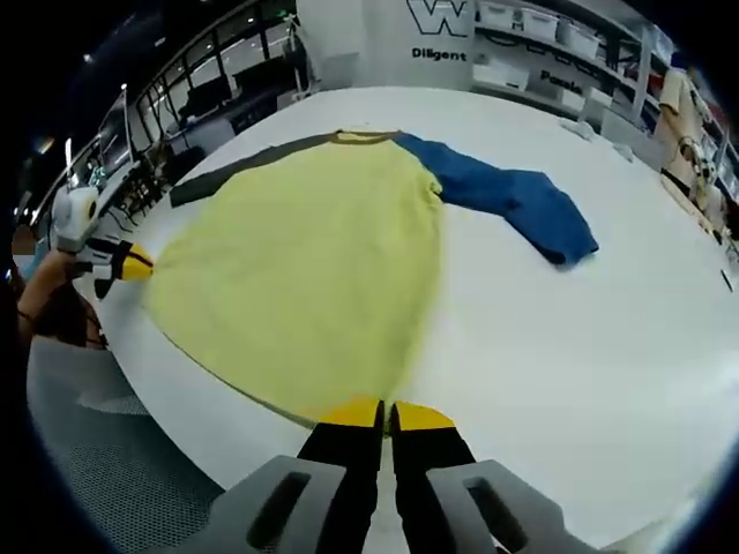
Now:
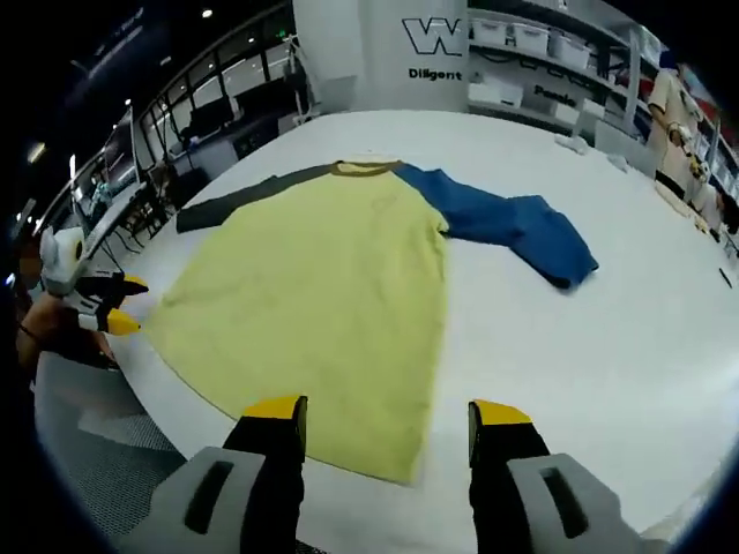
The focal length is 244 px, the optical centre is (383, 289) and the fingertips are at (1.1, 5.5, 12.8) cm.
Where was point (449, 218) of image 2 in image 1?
[445, 183]
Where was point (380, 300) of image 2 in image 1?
[373, 264]
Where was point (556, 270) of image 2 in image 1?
[551, 244]
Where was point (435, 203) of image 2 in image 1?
[433, 169]
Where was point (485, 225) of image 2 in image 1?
[481, 193]
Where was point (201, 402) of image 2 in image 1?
[189, 363]
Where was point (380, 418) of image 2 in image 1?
[369, 382]
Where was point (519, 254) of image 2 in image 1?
[513, 225]
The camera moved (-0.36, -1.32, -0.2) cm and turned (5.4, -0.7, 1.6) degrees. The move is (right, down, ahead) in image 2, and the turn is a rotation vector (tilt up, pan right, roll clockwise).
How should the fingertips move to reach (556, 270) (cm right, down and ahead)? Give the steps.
In image 1: (551, 244)
Lens distortion: too large to triangulate
Depth by eye ≈ 21.4 cm
Right of the camera ≈ 18.6 cm
Down from the camera ≈ -2.0 cm
From the fingertips = (right, down, depth) − fingertips = (18.6, -2.0, 21.4) − (1.1, 5.5, 12.8) = (17.5, -7.5, 8.6) cm
If I closed now, would that point be between the fingertips? no
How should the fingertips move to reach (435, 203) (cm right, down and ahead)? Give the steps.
In image 1: (433, 169)
Lens distortion: small
Without the rotation = (433, 169) rotated by (-5.4, 0.7, -1.6) degrees = (431, 195)
Parallax in y = 195 − 203 = -8 px, too small to triangulate
Depth by eye ≈ 30.4 cm
Right of the camera ≈ 7.0 cm
Down from the camera ≈ -11.3 cm
From the fingertips = (right, down, depth) − fingertips = (7.0, -11.3, 30.4) − (1.1, 5.5, 12.8) = (5.9, -16.8, 17.6) cm
If I closed now, would that point be between the fingertips? no
